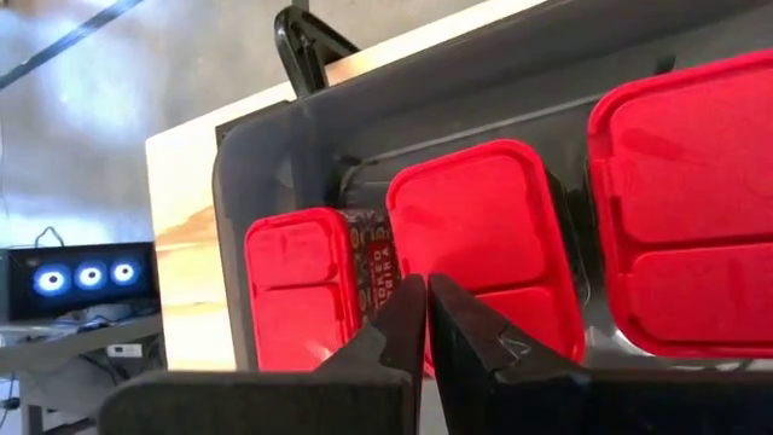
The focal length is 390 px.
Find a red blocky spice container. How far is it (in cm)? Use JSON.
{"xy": [680, 128], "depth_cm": 8.5}
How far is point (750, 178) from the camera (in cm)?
8.0
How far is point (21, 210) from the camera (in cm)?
235.3
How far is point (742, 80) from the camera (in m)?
0.081
